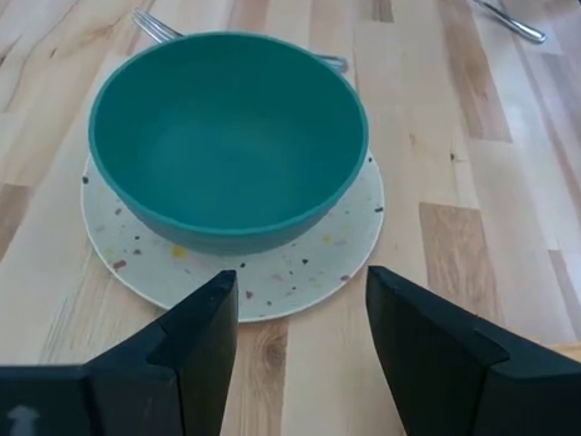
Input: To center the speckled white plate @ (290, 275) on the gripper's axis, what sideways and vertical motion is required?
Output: It's 0.006 metres right and 0.064 metres down.
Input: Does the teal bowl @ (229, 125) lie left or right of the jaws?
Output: The teal bowl @ (229, 125)? left.
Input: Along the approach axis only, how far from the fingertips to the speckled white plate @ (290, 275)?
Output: 0.124 metres along the approach axis.
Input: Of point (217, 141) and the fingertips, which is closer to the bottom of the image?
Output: The fingertips are closer to the bottom edge than point (217, 141).
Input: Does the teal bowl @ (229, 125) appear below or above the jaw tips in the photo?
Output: The teal bowl @ (229, 125) appears above the jaw tips in the photo.
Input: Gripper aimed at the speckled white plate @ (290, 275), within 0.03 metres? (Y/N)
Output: N
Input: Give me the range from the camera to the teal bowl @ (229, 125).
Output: Its depth is about 0.287 metres.
